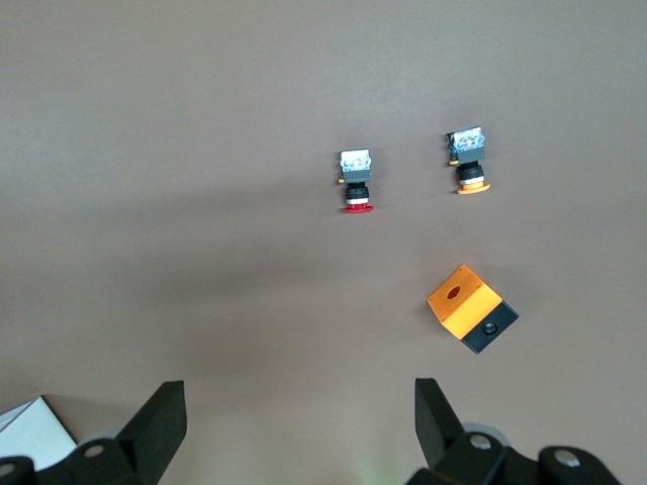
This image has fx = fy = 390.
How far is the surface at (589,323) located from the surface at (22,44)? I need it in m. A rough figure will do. 0.81
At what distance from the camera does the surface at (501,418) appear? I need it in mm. 596
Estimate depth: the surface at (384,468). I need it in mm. 624
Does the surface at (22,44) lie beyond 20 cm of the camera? yes
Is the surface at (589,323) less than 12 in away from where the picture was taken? no
